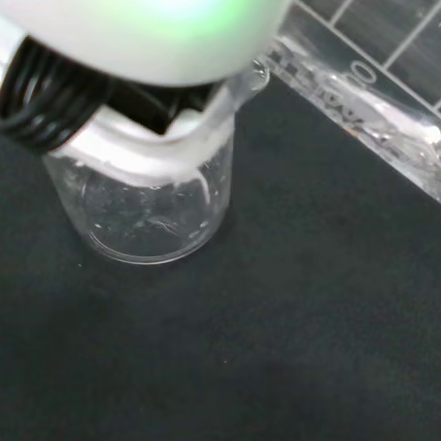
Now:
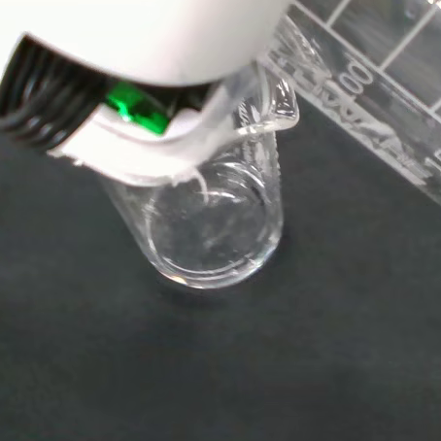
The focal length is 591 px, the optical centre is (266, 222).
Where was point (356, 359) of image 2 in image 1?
[290, 356]
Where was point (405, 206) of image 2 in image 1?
[356, 201]
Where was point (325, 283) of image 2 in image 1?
[265, 272]
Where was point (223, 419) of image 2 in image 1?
[138, 409]
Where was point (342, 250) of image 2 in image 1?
[286, 239]
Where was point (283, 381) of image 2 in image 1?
[208, 372]
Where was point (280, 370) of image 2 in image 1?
[206, 360]
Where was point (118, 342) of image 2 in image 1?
[27, 314]
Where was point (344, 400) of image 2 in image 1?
[272, 398]
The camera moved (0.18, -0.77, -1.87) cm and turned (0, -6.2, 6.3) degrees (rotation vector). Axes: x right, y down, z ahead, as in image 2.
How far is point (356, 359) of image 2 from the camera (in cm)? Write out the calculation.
Match in image 1: (290, 356)
Lens distortion: small
Without the rotation = (290, 356) rotated by (0, 6.2, -6.3) degrees = (369, 351)
Disparity in x = 369 − 356 = 13 px
Pixels from centre = 369 − 266 = 103 px
Depth = (focal length × move right − pixels from centre × move ahead) / disparity = (591 × 0.18 − 103 × (-1.87)) / 13 = (106.38 − (-192.61)) / 13 = 298.99 / 13 = 23.0 cm
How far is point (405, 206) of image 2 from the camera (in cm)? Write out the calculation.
Match in image 1: (356, 201)
Lens distortion: small
Without the rotation = (356, 201) rotated by (0, 6.2, -6.3) degrees = (420, 187)
Disparity in y = 187 − 206 = -19 px
Pixels from centre = 187 − 222 = -35 px
Depth = (focal length × move down − pixels from centre × move ahead) / disparity = (591 × (-0.77) − (-35) × (-1.87)) / (-19) = (-455.07 − 65.45) / (-19) = -520.52 / (-19) = 27.4 cm
